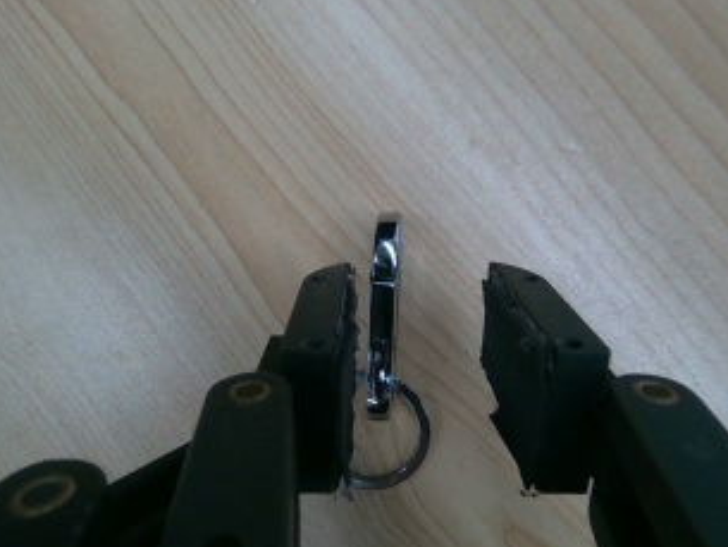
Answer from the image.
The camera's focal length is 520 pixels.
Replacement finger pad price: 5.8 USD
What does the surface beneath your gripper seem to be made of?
It seems to be made of light-coloured wood or a wood-look material.
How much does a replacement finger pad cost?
5.8 USD
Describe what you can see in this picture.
Two black gripper fingers are open around a shiny metal clip with a ring attached, over a light wood-grain surface.
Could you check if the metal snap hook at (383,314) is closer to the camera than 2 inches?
no
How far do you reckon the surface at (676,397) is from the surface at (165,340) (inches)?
4.6
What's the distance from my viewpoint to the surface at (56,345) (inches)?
5.5
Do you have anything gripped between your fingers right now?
No, my fingers are open and nothing is gripped between them.
